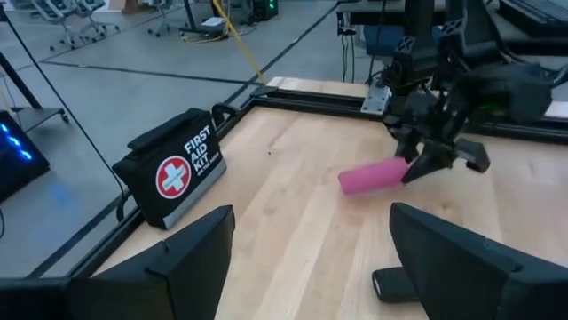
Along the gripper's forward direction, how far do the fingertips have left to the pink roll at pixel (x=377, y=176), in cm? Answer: Approx. 32.4 centimeters.
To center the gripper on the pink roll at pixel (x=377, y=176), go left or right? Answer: Right.
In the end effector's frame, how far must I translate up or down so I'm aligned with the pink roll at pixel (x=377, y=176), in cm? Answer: Down 12.0 centimeters.
